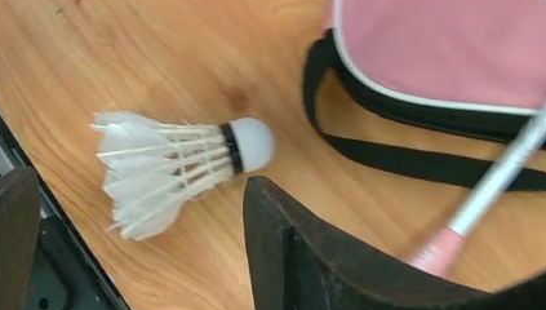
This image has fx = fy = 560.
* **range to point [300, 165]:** 286 mm
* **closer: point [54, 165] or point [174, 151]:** Point [174, 151]
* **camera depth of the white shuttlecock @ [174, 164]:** 254 mm
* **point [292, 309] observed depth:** 98 mm
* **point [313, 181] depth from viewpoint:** 283 mm
